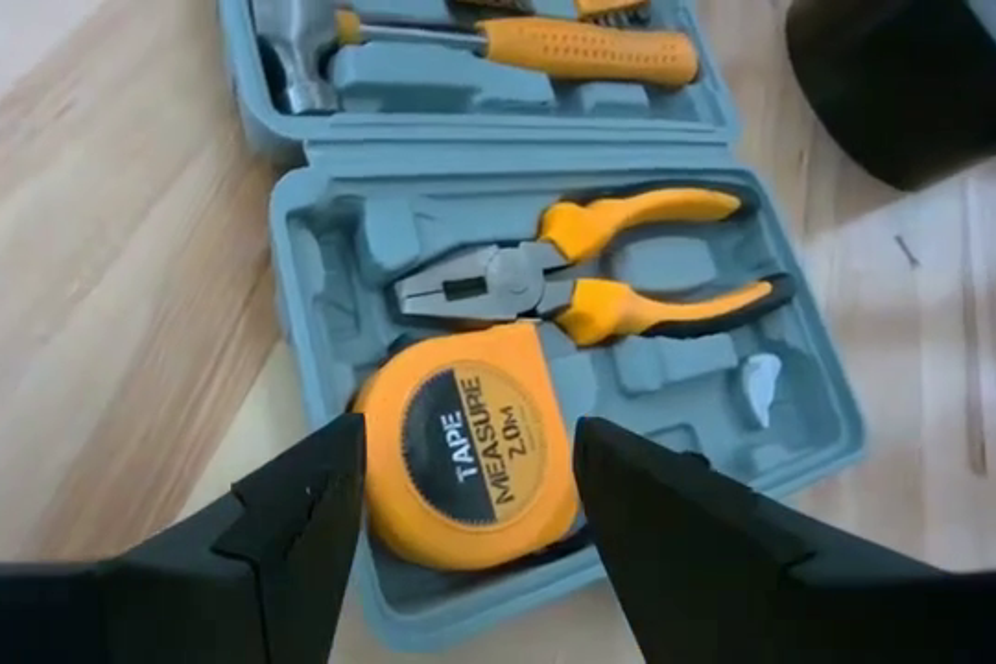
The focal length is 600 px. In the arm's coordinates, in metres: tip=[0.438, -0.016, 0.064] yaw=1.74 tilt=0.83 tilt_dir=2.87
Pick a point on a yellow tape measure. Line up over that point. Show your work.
Yellow tape measure: at (469, 460)
Spot straight below the gripper: (402, 473)
Offset right in the picture ≈ 0.018 m
Offset up in the picture ≈ 0.005 m
Picture right, in the arm's axes = (cos(yaw), sin(yaw)) = (cos(1.74), sin(1.74)) = (-0.168, 0.986)
Picture up, in the arm's axes = (-sin(yaw), cos(yaw)) = (-0.986, -0.168)
Move = offset right · picture right + offset up · picture up = 0.018 · (-0.168, 0.986) + 0.005 · (-0.986, -0.168) = (-0.008, 0.017) m
New position = tip + move = (0.438, -0.016) + (-0.008, 0.017) = (0.430, 0.001) m
Distance to move = √((-0.008)² + 0.017²) = 0.019 m
Lined up before moving (within 0.02 m)? 0.019 < 0.02, so yes
